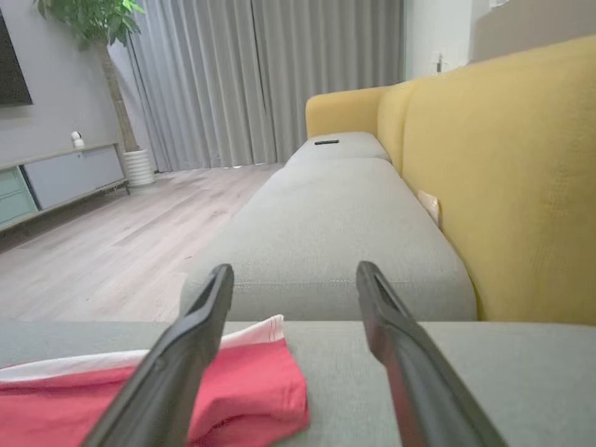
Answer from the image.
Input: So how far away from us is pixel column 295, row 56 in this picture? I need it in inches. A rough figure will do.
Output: About 132 in from the camera.
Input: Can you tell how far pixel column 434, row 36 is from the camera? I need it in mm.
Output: I'd say 2050 mm.
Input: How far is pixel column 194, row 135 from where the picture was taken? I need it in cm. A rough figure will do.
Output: The camera is 378 cm from pixel column 194, row 135.
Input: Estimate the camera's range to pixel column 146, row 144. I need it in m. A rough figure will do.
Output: It's 3.78 m away.
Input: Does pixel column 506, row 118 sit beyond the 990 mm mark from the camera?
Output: No.
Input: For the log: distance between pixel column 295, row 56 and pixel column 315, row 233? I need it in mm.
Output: About 3230 mm.
